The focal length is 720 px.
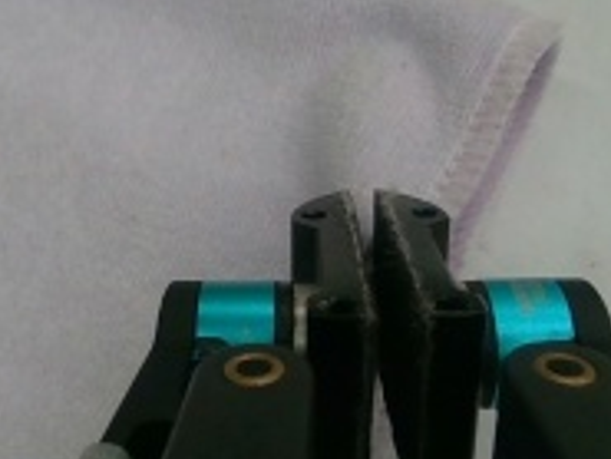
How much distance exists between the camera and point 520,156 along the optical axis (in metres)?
0.133

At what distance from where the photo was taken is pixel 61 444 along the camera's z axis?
112 mm

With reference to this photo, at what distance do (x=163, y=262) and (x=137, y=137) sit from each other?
3.0 centimetres

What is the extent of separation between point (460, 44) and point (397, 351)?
0.244ft

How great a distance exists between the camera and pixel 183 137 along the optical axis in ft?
0.474

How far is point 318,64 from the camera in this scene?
14.7 cm

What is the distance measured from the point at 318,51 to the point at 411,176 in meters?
0.042

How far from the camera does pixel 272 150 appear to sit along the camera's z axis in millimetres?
140

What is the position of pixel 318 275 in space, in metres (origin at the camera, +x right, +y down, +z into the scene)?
(0.002, 0.006, 0.086)

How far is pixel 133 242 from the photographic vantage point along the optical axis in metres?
0.132

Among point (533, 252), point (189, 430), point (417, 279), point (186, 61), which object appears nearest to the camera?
point (189, 430)

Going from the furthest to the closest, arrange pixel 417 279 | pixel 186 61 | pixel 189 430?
pixel 186 61 → pixel 417 279 → pixel 189 430

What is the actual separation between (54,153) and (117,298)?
0.037 m

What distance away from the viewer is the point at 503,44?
134 millimetres

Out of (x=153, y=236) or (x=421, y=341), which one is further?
(x=153, y=236)

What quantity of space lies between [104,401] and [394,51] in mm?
85

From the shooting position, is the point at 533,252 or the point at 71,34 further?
the point at 71,34

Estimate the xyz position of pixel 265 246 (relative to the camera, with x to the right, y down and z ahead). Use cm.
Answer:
(-0.7, 0.3, 12.0)

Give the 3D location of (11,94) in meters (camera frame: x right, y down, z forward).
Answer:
(-0.063, -0.029, 0.152)

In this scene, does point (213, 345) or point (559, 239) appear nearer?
point (213, 345)

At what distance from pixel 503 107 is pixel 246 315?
0.236 ft

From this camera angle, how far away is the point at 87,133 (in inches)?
5.73

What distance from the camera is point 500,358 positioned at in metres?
0.080
